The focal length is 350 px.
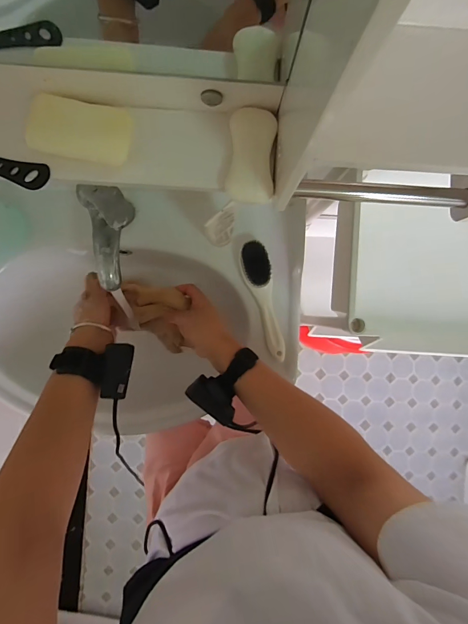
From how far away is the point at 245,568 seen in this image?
11.63 inches

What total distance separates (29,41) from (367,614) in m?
0.546

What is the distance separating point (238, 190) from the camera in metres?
0.323

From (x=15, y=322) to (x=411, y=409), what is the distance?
4.648ft

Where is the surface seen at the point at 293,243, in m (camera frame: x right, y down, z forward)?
(0.097, -0.115, 0.562)

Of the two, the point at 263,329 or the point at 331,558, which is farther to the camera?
the point at 263,329

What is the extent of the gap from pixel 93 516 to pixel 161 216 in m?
1.262

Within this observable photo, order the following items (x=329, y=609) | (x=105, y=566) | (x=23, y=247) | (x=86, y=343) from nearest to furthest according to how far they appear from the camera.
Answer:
(x=329, y=609), (x=86, y=343), (x=23, y=247), (x=105, y=566)

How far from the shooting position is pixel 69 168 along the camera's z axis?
1.089 feet

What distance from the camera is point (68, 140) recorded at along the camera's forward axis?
32.1 cm

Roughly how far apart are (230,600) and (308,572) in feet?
0.210

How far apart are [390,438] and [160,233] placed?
1256 millimetres

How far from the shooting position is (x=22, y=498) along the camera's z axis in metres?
0.346

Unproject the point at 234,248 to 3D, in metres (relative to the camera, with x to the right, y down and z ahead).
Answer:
(0.001, -0.106, 0.557)

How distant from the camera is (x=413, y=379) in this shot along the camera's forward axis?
141.8 centimetres

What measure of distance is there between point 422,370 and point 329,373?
385 millimetres

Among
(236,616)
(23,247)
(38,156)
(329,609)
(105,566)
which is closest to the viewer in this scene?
(329,609)

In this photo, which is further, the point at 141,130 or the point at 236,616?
the point at 141,130

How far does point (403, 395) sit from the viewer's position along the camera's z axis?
1417mm

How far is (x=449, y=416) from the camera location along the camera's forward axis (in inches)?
56.43

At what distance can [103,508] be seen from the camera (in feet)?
4.379

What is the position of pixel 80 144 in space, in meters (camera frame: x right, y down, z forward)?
(-0.148, -0.163, 0.323)

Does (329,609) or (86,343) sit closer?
(329,609)
